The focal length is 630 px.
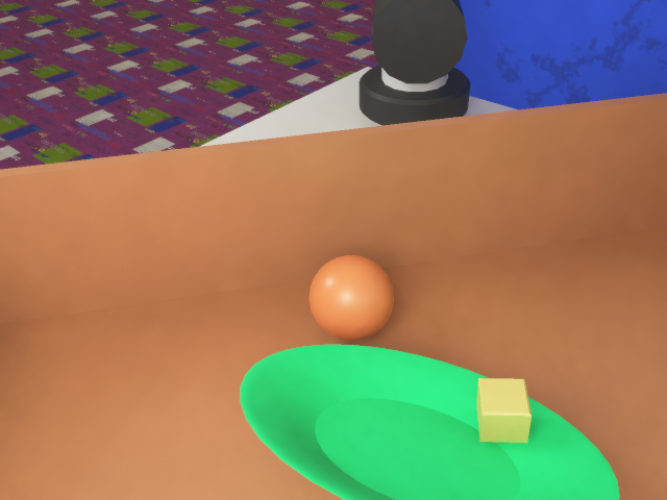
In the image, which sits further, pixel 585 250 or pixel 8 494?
pixel 585 250

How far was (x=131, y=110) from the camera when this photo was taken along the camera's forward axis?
2.539 meters

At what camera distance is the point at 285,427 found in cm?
27.0

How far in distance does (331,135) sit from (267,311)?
0.135 meters

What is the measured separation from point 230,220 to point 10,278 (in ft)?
0.510

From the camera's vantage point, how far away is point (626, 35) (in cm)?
80.2

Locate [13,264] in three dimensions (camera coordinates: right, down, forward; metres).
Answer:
(-0.217, 0.010, 0.424)

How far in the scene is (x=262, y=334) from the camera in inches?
17.12

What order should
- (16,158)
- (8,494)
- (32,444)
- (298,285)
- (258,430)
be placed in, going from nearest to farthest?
(258,430)
(8,494)
(32,444)
(298,285)
(16,158)

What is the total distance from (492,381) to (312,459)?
0.112m

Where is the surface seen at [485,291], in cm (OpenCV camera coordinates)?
(11.3, 3.1, 46.5)

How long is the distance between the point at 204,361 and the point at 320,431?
15.0 cm

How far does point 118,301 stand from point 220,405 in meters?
0.128

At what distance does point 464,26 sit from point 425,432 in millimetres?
446

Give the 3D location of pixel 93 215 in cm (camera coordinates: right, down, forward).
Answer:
(-15.9, -2.3, 41.4)

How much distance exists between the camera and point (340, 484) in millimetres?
231

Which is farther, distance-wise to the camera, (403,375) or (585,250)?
(585,250)

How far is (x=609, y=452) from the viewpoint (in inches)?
13.88

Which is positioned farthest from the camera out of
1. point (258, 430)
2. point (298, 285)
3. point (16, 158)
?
point (16, 158)

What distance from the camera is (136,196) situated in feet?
1.351

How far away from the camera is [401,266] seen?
0.491 m

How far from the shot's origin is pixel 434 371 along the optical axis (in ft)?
1.197
